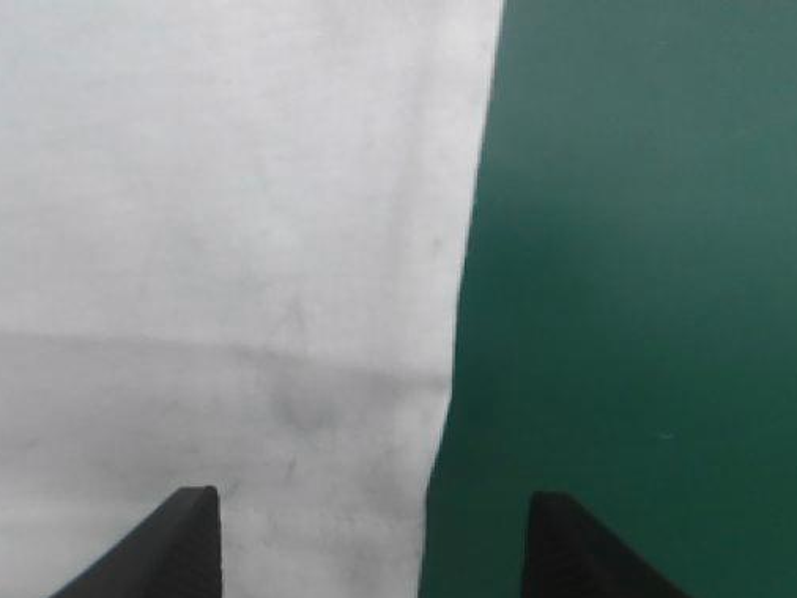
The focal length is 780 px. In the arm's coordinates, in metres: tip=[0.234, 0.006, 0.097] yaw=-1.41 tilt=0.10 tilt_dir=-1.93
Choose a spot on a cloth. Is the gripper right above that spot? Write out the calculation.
Cloth: at (166, 227)
Spot straight below the gripper: (362, 468)
Offset right in the picture ≈ -0.032 m
Offset up in the picture ≈ 0.046 m
Picture right, in the arm's axes = (cos(yaw), sin(yaw)) = (cos(-1.41), sin(-1.41)) = (0.160, -0.987)
Picture up, in the arm's axes = (-sin(yaw), cos(yaw)) = (0.987, 0.160)
Move = offset right · picture right + offset up · picture up = -0.032 · (0.160, -0.987) + 0.046 · (0.987, 0.160) = (0.040, 0.039) m
New position = tip + move = (0.234, 0.006) + (0.040, 0.039) = (0.274, 0.045) m
Distance to move = √(0.040² + 0.039²) = 0.056 m
Lined up (within 0.02 m)? 0.056 ≥ 0.02, so no
